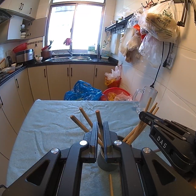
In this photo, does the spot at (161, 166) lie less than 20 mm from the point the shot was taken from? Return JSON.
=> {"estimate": false}
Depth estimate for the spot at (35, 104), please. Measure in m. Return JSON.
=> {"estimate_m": 0.441}
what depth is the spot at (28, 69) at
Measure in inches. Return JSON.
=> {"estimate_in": 43.5}
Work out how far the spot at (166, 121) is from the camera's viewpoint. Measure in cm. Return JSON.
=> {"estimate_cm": 14.0}
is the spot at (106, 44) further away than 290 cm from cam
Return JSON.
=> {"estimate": false}
